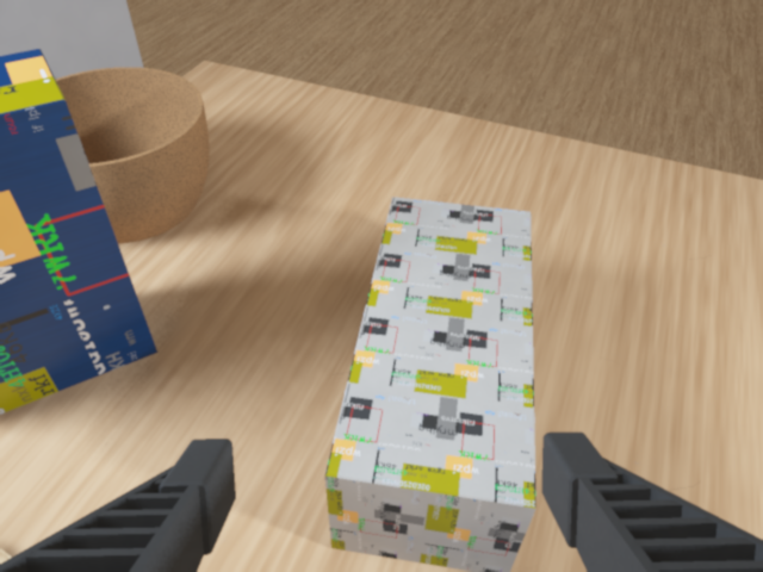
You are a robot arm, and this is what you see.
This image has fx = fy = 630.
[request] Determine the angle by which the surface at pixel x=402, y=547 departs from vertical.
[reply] about 0°
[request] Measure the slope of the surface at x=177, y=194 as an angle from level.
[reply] about 78°
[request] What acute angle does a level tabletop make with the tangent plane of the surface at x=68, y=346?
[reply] about 90°
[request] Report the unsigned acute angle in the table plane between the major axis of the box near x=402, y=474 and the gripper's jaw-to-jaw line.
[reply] about 80°
